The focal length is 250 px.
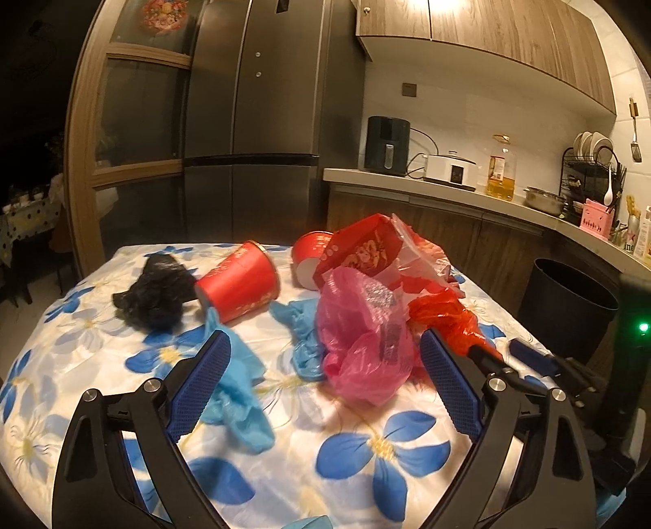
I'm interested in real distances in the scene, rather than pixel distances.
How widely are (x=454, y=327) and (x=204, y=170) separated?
115.8cm

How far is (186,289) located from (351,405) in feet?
0.649

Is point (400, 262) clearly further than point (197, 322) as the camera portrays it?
No

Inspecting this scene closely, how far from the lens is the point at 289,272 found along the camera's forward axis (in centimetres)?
39.3

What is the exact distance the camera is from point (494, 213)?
2.542 feet

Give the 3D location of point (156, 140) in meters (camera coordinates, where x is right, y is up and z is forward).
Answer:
(-0.858, 0.644, 0.964)

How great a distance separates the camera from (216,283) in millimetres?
241

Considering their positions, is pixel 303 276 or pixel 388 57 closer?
pixel 303 276

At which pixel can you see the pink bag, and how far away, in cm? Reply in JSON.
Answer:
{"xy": [362, 346], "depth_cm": 15.0}

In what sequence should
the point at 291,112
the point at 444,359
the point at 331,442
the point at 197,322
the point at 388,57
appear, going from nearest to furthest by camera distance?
the point at 444,359
the point at 331,442
the point at 197,322
the point at 291,112
the point at 388,57

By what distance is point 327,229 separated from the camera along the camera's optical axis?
1052 millimetres

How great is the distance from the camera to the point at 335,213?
39.73 inches

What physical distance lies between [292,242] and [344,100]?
70.4 cm

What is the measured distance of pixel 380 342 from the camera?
146 mm

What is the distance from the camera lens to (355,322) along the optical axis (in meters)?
0.166

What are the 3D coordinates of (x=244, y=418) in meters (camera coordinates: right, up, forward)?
(-0.049, -0.095, 0.131)

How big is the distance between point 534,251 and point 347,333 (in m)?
1.014

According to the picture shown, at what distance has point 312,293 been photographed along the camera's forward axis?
1.120ft
